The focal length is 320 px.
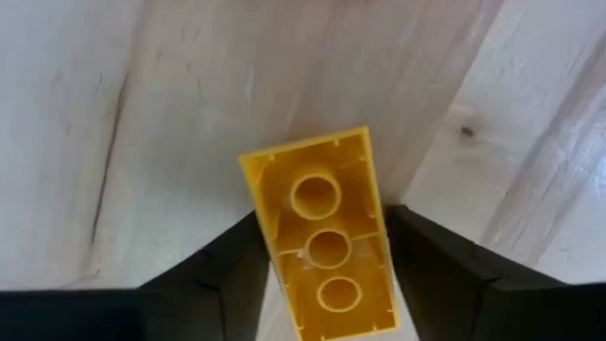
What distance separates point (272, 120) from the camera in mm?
93

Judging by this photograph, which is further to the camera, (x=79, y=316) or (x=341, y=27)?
(x=341, y=27)

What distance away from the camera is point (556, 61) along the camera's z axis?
8.8 centimetres

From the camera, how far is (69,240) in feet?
0.347

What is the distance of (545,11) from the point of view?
84mm

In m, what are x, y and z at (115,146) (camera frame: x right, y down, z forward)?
(-0.056, -0.007, 0.095)

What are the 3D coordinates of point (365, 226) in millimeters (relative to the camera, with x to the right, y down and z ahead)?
(17, 15, 86)

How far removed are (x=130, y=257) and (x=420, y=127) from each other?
0.104 meters

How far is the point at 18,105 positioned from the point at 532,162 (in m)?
0.153

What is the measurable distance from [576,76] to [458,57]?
0.116 feet

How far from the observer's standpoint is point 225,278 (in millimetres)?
62

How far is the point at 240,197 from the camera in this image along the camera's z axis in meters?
0.101

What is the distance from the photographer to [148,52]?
86 mm

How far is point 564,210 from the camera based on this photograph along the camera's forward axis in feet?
0.346

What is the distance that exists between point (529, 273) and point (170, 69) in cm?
9.7

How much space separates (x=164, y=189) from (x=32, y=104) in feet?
0.139

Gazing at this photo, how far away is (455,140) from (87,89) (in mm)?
107

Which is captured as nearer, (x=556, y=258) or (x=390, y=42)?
(x=390, y=42)

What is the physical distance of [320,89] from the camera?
0.295 feet

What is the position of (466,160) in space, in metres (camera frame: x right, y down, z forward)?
(0.050, -0.003, 0.098)

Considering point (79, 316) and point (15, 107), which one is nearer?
point (79, 316)

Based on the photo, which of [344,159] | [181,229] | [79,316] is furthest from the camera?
[181,229]

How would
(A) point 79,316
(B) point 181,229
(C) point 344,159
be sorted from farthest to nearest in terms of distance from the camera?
(B) point 181,229 → (C) point 344,159 → (A) point 79,316
